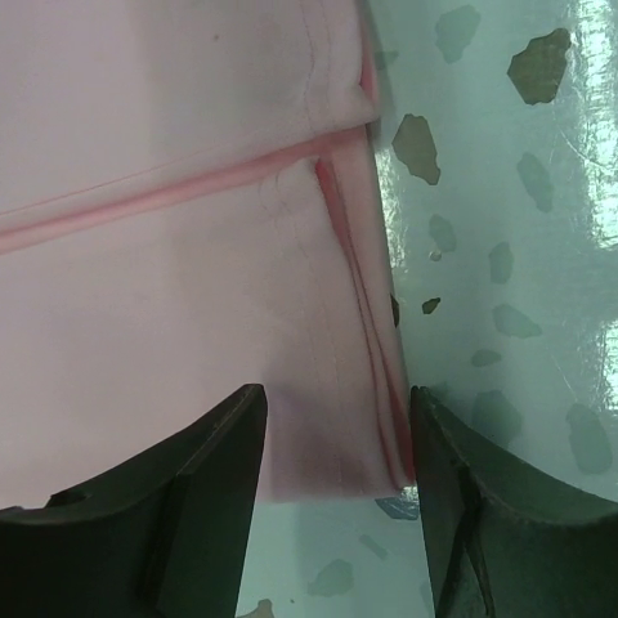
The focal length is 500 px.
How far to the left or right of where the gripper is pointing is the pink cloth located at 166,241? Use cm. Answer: 5.7 left
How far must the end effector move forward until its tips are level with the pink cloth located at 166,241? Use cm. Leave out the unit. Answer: 4.8
